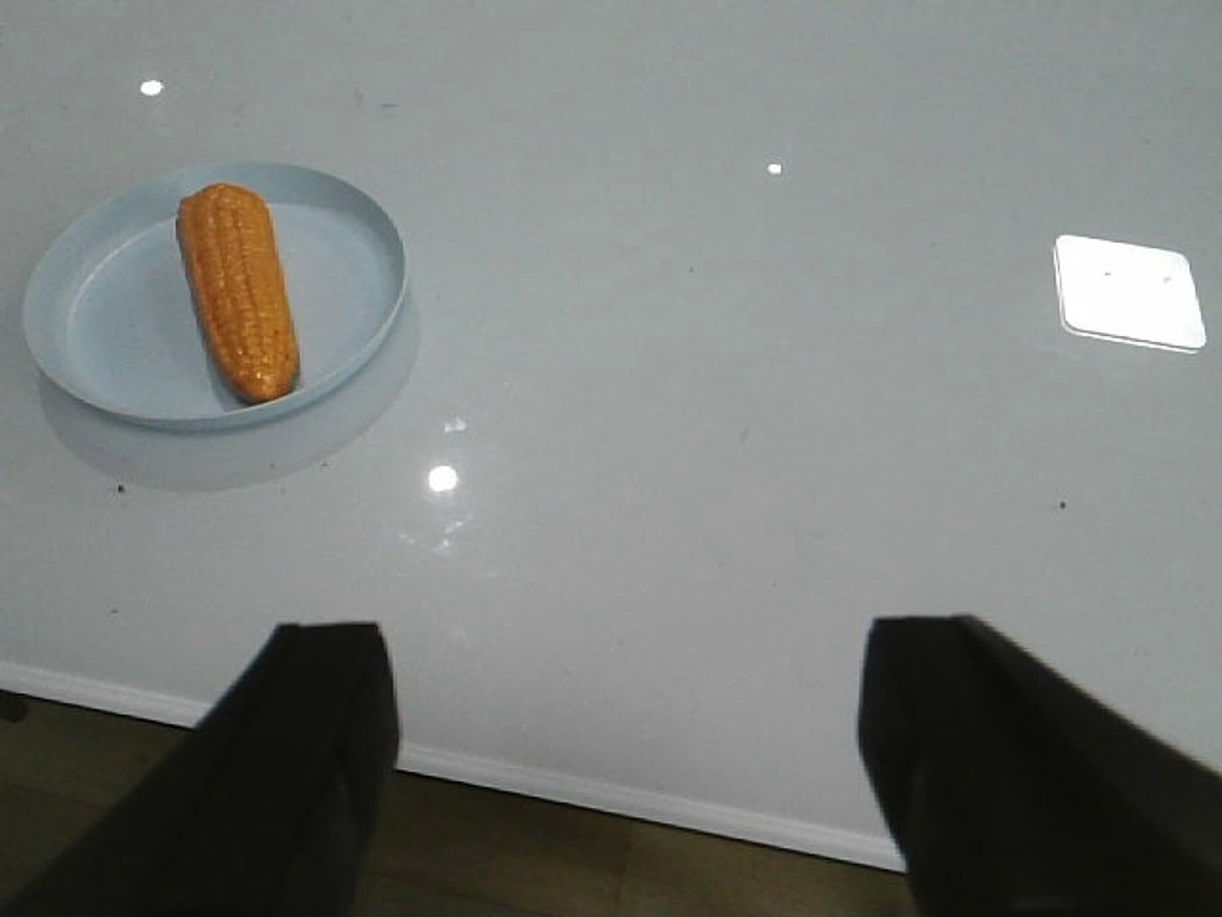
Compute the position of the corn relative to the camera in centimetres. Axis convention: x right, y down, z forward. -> (-18.8, -9.8, 46.9)
